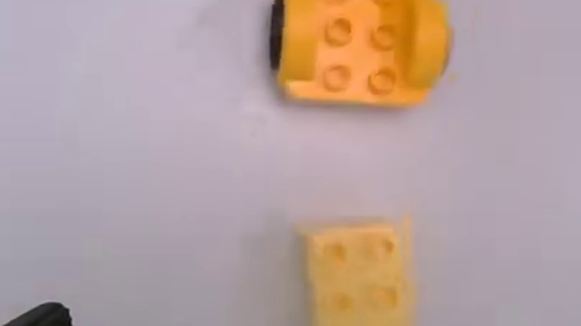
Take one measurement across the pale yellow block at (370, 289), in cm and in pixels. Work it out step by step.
True size: about 3.5 cm
Endpoints: (308, 294), (413, 286)
Size in the image = sqrt((413 - 308)^2 + (294 - 286)^2) = 105 px
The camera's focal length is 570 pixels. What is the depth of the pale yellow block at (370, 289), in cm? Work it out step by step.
Distance from the camera = focal length * true size / size in the image = 570 * 3.5 / 105 = 19.0 cm
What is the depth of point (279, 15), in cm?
19.3
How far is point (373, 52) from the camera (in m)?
0.194
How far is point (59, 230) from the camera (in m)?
0.189
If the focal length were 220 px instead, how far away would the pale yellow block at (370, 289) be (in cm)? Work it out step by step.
Distance from the camera = focal length * true size / size in the image = 220 * 3.5 / 105 = 7.3 cm
